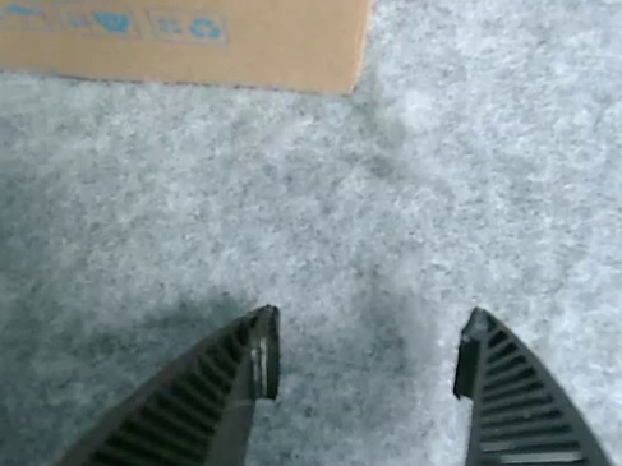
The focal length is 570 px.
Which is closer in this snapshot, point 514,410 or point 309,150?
point 514,410

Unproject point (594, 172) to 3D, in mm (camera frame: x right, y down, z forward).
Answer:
(76, -16, 154)

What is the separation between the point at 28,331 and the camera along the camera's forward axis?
5.49 inches

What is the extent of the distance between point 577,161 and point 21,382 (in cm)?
15.1

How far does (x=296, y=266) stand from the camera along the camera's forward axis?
0.474 feet

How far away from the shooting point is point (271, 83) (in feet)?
0.523

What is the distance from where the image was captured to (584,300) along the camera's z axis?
0.142m

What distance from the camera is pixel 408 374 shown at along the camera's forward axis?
0.136 m

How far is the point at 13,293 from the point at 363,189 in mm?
91

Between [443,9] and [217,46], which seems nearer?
[217,46]

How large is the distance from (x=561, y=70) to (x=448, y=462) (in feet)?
0.370

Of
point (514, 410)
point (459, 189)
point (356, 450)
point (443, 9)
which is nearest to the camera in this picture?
point (514, 410)

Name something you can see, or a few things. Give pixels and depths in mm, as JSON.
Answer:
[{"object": "box wall", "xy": [129, 15], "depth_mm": 138}]

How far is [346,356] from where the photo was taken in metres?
0.138

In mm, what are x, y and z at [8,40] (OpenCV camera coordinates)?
(-79, -51, 152)

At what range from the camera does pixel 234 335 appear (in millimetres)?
113

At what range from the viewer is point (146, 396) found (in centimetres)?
9.5
